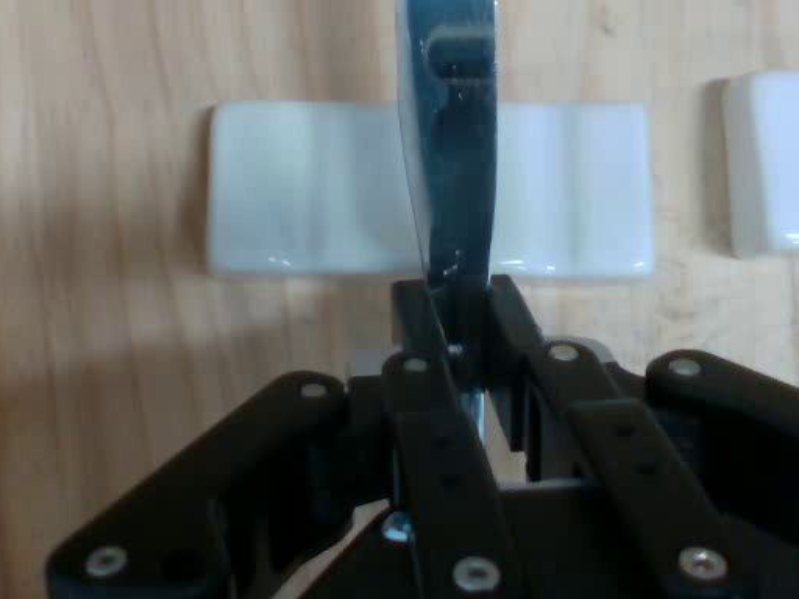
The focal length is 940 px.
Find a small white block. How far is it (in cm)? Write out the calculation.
Position in the image: (765, 103)
Opposite edges: (763, 72), (763, 251)
Size in the image = 251 - 72 = 179 px
Actual size ≈ 4.2 cm
Depth = focal length * actual size / size in the image = 940 * 4.2 / 179 = 22.1 cm
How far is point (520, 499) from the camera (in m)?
0.12
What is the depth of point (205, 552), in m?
0.10
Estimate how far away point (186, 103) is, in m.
0.25
